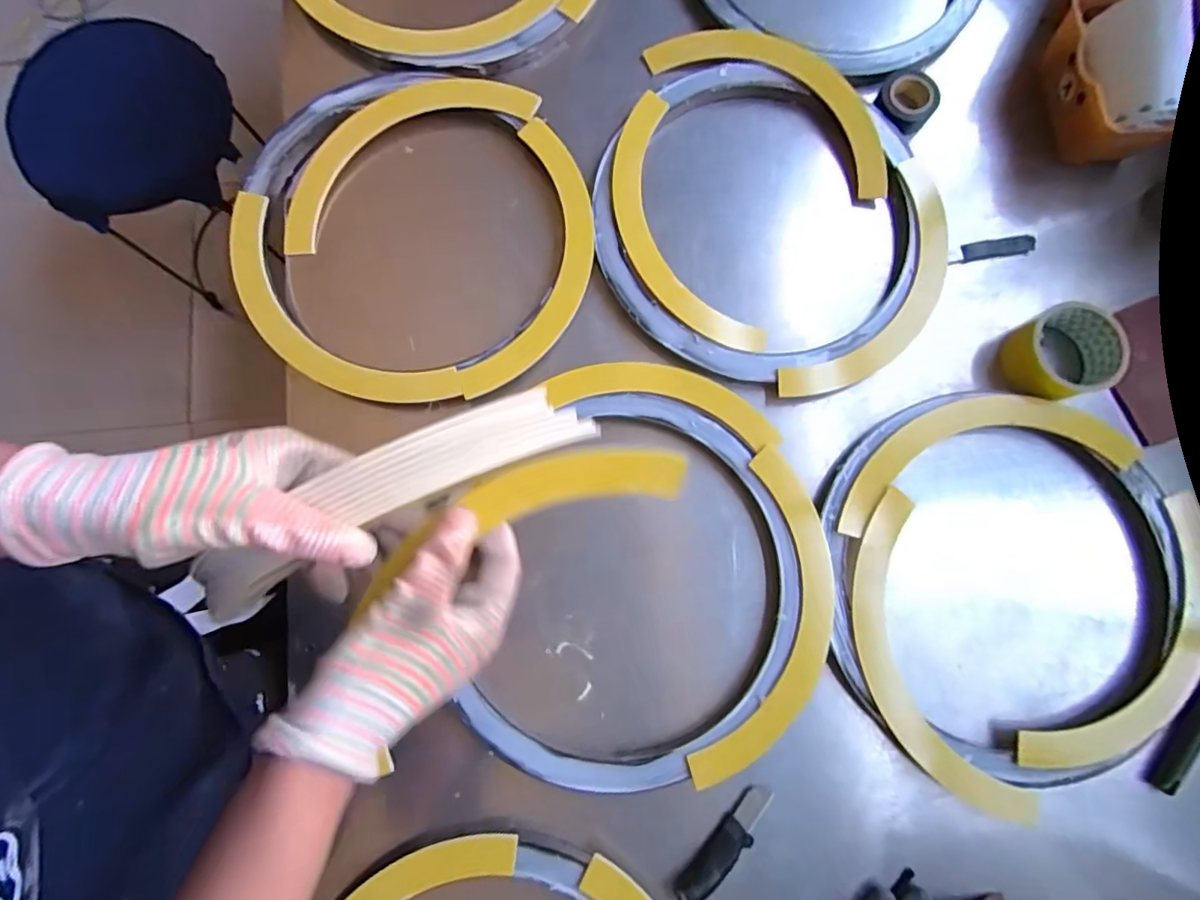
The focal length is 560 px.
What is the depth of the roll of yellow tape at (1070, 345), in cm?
52.5
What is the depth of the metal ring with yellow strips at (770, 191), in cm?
55.0
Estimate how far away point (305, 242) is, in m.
0.522
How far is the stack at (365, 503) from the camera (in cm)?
31.8
